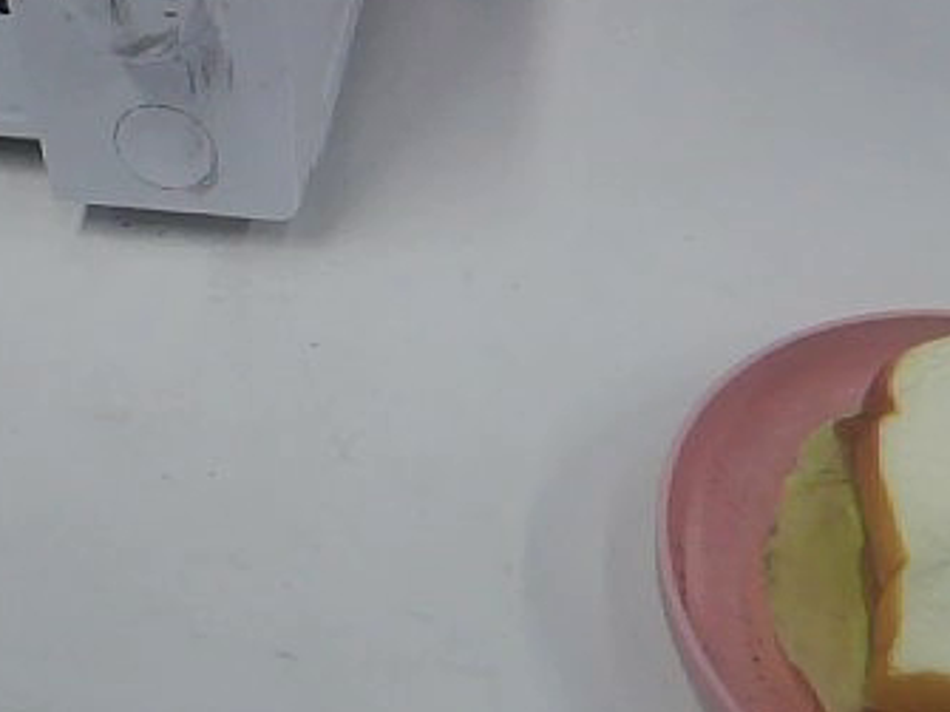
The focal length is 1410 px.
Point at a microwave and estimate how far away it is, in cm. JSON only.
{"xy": [143, 21], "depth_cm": 44.5}
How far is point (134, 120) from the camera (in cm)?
49.5
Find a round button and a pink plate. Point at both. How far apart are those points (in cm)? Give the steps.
Round button: at (163, 143), depth: about 50.1 cm
Pink plate: at (735, 449), depth: about 45.2 cm
Gap in the image plane: about 22.1 cm
Depth gap = 50.1 - 45.2 = 4.9 cm
Total distance = sqrt(gap in the image plane^2 + depth gap^2) = sqrt(22.1^2 + 4.9^2) = 22.6 cm
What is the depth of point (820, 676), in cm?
39.7
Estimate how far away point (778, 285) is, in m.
0.532
